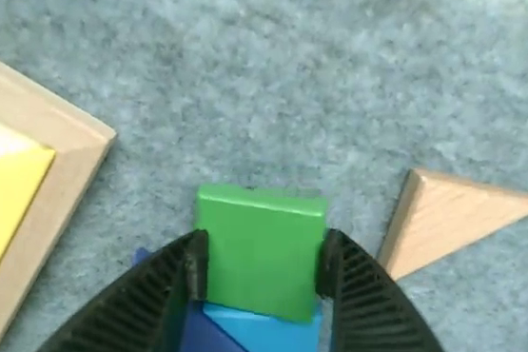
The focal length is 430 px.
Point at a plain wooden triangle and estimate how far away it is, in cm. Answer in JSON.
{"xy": [446, 212], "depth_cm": 11.0}
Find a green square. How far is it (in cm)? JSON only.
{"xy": [264, 231], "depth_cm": 11.2}
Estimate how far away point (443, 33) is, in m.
0.104
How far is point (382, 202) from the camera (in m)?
0.120
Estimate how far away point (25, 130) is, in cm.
10.7
